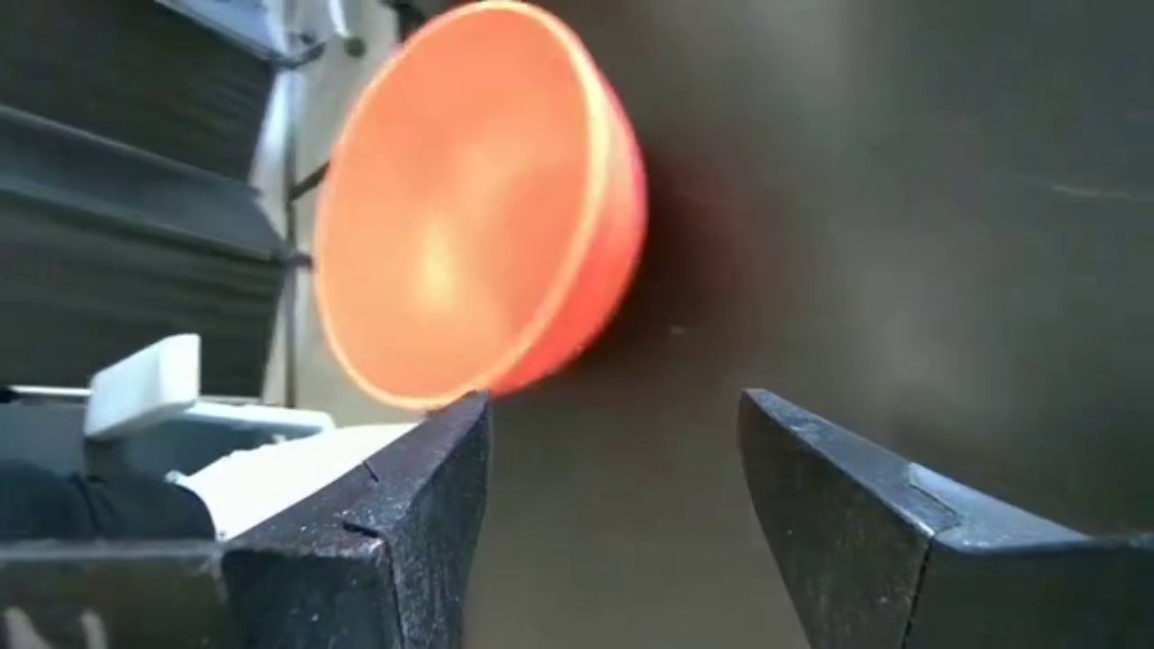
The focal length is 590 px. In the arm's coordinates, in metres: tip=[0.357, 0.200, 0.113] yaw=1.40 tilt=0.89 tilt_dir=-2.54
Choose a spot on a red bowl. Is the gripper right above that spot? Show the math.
Red bowl: at (478, 228)
Where the gripper would land: (824, 441)
Offset right in the picture ≈ -0.140 m
Offset up in the picture ≈ 0.102 m
Picture right, in the arm's axes = (cos(yaw), sin(yaw)) = (cos(1.40), sin(1.40)) = (0.170, 0.985)
Picture up, in the arm's axes = (-sin(yaw), cos(yaw)) = (-0.985, 0.170)
Move = offset right * picture right + offset up * picture up = -0.140 * (0.170, 0.985) + 0.102 * (-0.985, 0.170) = (-0.124, -0.121) m
New position = tip + move = (0.357, 0.200) + (-0.124, -0.121) = (0.233, 0.079) m
Distance to move = sqrt((-0.124)^2 + (-0.121)^2) = 0.173 m
Lined up (within 0.02 m)? 0.173 >= 0.02, so no
